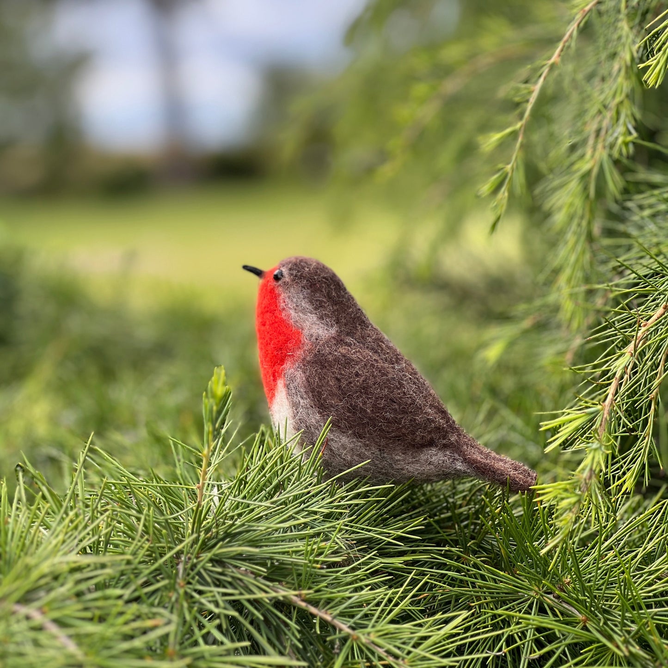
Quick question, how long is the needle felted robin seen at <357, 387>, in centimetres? 10.8cm
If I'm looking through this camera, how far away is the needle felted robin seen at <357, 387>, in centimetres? 26.9cm
